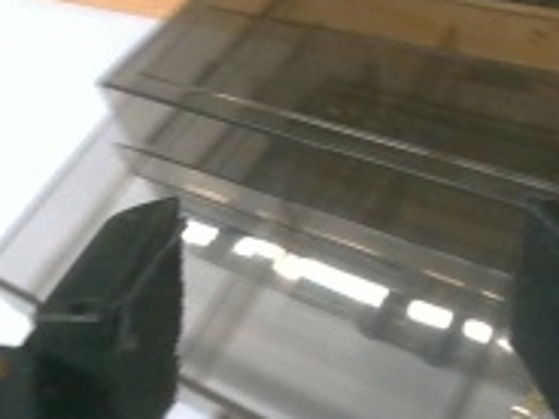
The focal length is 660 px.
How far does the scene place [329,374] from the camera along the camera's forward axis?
26.1cm

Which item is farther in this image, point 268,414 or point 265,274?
point 265,274

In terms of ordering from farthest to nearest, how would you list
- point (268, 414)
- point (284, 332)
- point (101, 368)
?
point (284, 332) > point (268, 414) > point (101, 368)

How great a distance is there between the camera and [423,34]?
0.302m

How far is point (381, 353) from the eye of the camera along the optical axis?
0.858 ft

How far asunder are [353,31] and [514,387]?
0.584ft

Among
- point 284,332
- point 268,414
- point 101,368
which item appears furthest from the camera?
point 284,332

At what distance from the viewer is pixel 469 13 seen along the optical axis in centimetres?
28.4

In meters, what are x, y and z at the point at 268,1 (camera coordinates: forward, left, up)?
(0.297, 0.005, 0.093)

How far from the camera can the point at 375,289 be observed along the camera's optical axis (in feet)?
0.817

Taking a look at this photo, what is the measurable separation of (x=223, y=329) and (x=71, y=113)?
19.0cm

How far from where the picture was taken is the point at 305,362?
0.266 meters

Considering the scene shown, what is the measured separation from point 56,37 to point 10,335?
236 mm

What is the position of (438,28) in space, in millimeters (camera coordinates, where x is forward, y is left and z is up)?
(297, -72, 81)

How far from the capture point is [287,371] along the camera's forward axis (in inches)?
10.46

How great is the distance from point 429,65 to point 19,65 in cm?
28.4

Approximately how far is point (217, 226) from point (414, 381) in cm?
9.8

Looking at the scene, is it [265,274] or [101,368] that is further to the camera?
[265,274]

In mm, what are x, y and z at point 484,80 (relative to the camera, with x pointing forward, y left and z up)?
(293, -91, 57)

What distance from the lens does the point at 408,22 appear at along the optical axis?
0.992ft

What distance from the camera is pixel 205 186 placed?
0.249m

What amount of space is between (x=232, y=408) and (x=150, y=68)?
0.135 metres
